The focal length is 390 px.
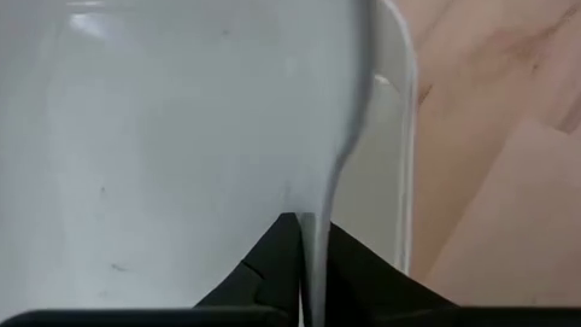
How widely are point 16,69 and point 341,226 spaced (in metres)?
0.192

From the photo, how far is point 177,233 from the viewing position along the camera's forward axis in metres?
0.190

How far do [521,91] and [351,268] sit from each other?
165mm

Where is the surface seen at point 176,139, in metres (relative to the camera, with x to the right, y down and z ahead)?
(-0.057, -0.012, 0.191)

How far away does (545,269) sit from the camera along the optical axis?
0.621 feet

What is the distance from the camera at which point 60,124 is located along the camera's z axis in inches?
7.57

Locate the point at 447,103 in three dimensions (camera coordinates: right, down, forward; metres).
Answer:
(0.080, -0.031, 0.205)

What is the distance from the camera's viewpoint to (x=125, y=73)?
19.0 centimetres

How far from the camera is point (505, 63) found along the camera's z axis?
0.196 metres

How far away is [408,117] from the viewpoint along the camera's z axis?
21.0 centimetres

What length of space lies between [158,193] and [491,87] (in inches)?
6.80

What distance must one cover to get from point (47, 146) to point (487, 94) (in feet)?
0.737

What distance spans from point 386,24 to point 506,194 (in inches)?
4.16

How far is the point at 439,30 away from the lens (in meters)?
0.207

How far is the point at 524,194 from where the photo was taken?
0.632ft

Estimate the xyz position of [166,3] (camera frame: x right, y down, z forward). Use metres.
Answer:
(-0.061, -0.078, 0.186)

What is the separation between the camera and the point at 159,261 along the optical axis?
19.0 cm

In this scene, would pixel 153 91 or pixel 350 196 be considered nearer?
pixel 153 91

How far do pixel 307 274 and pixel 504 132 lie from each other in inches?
5.90

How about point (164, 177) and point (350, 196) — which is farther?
point (350, 196)
